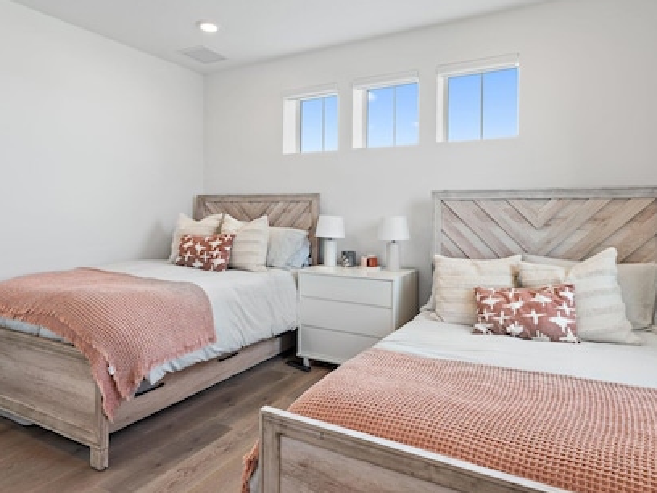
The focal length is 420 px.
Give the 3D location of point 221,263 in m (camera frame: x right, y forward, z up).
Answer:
(-0.83, 3.34, -0.12)

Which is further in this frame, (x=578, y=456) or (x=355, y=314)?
(x=355, y=314)

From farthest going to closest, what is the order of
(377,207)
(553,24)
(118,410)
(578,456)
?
(377,207), (553,24), (118,410), (578,456)

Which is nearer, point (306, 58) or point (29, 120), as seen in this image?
point (29, 120)

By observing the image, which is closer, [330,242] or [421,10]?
[421,10]

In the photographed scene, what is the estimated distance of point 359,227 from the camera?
3.60 m

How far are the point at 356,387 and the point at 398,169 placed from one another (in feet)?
7.49

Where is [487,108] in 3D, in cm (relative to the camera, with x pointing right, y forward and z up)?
(122, 309, 106)

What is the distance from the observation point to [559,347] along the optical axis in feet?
6.16

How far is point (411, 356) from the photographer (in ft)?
5.77

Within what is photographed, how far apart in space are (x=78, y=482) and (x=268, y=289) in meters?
1.51

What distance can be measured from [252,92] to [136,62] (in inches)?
41.5

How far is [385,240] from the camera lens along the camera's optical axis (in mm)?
3233

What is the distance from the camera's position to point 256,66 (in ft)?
13.3

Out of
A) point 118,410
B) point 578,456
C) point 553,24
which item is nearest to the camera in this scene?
point 578,456

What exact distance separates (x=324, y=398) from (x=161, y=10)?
2.97 metres

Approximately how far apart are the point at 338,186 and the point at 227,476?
2391 millimetres

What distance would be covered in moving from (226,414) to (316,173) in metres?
2.14

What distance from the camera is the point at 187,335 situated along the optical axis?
232cm

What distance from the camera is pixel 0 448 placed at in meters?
2.19

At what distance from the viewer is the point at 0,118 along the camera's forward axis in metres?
2.95

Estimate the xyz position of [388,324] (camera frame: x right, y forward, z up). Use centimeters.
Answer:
(43, 291, -53)

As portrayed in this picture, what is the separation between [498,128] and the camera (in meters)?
3.04
